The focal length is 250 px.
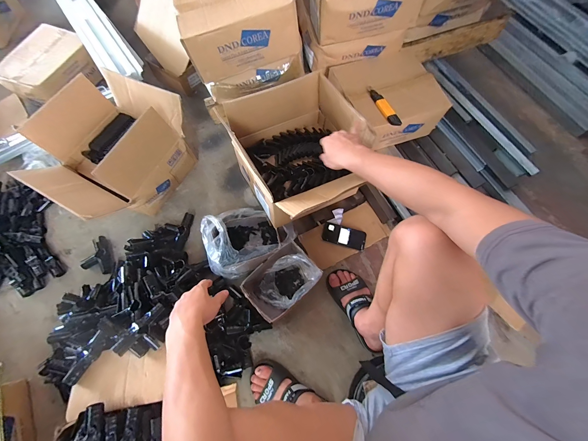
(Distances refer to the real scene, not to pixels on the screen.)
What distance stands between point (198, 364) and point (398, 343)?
36.8 centimetres

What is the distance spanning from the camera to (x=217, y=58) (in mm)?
719

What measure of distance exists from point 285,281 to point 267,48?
70.2 cm

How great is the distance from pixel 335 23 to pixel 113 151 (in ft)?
2.449

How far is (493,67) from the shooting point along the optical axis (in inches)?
44.95

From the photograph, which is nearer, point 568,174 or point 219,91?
point 219,91

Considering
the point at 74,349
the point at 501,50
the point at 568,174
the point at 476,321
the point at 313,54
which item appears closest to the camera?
the point at 476,321

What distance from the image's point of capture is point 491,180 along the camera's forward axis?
882 millimetres

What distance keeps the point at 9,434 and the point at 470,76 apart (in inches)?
76.95

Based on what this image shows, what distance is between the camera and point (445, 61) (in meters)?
1.062

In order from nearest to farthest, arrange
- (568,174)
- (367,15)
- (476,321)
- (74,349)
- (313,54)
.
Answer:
(476,321) < (74,349) < (367,15) < (313,54) < (568,174)

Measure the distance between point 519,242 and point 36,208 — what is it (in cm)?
135.8

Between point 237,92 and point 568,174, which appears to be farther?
point 568,174

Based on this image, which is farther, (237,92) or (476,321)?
(237,92)

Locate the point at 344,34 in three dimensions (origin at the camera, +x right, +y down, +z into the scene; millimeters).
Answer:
(155, -568, 772)

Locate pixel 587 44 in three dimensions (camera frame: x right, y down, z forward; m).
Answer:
(1.349, -0.810, 1.164)

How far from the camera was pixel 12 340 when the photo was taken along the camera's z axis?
0.768 metres

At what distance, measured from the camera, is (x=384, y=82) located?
1055 millimetres

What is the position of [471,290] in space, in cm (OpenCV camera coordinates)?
(27.4, 10.8, 38.9)

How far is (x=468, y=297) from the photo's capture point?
1.286 ft

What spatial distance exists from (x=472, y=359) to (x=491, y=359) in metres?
0.044

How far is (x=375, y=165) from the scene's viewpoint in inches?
18.47

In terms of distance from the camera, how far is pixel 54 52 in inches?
42.18
